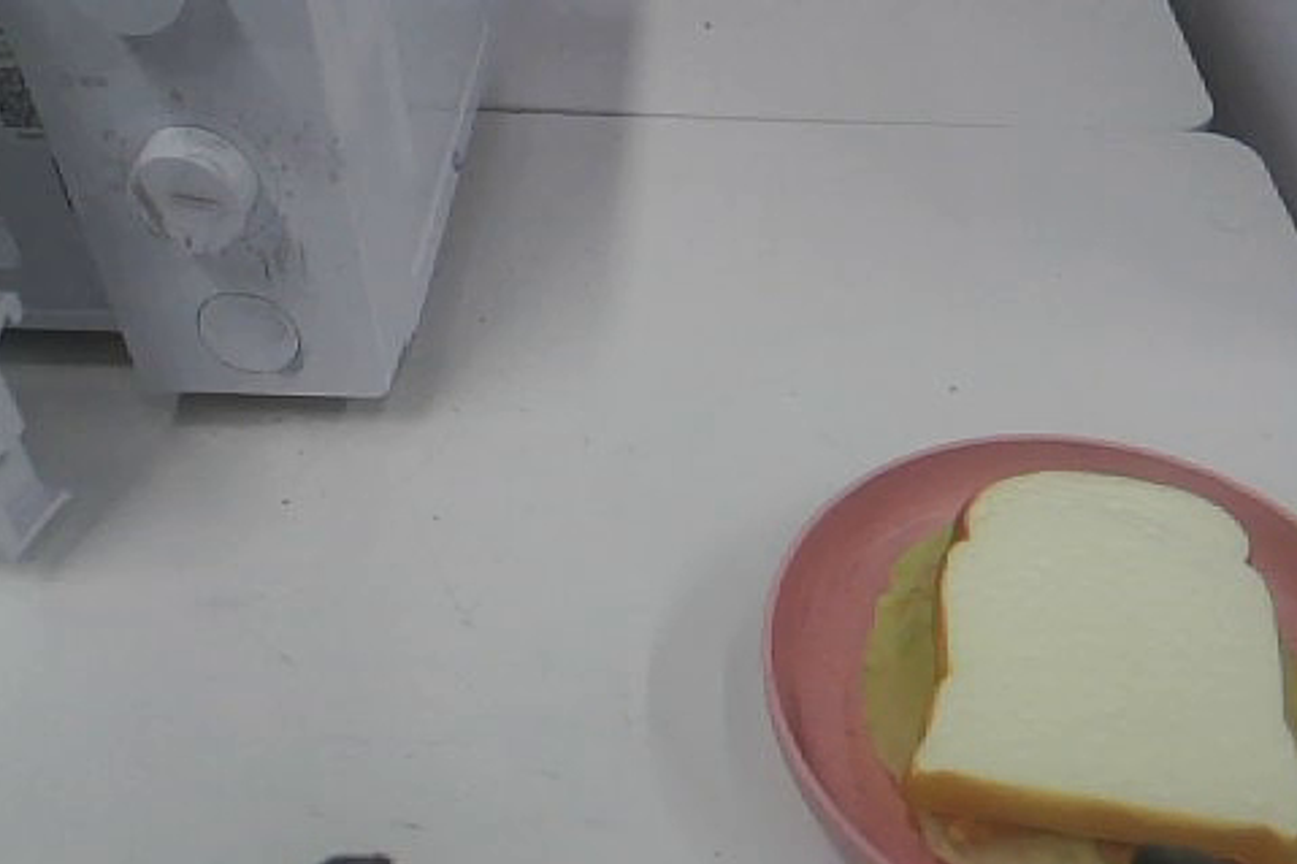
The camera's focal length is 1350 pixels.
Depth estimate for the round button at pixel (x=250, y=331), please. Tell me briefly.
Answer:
The round button at pixel (x=250, y=331) has a depth from the camera of 49.5cm.
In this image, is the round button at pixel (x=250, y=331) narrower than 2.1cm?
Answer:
no
